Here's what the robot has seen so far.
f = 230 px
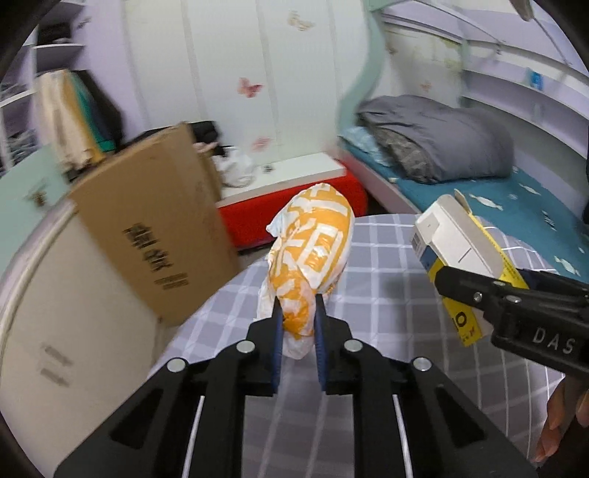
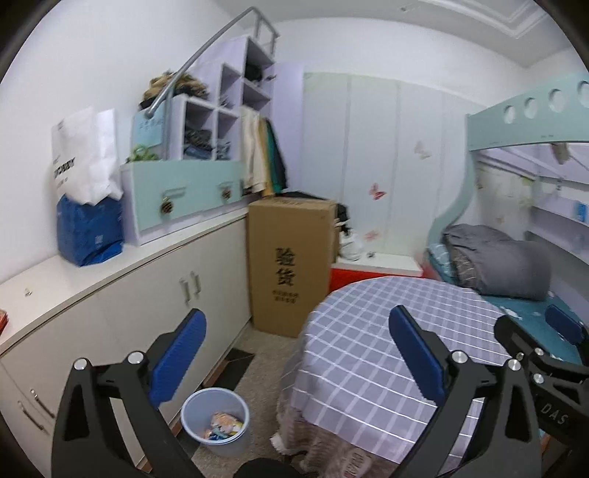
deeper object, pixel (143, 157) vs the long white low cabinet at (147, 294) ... pixel (143, 157)
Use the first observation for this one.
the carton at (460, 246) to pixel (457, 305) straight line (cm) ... 4.0
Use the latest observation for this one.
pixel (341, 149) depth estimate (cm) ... 163.1
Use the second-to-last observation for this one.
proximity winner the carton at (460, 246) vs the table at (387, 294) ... carton
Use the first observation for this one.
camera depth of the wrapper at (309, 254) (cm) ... 13.3
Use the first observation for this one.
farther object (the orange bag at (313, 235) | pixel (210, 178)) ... pixel (210, 178)
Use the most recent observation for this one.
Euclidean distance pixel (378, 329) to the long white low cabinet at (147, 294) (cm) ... 66.8
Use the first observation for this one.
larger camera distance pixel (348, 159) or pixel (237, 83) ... pixel (348, 159)
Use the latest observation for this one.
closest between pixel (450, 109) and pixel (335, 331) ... pixel (335, 331)
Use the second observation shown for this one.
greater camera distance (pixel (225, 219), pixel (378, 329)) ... pixel (225, 219)
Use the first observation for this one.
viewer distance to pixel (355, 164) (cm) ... 123.8
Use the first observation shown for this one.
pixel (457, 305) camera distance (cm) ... 12.0
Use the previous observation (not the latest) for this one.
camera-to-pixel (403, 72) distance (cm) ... 105.4
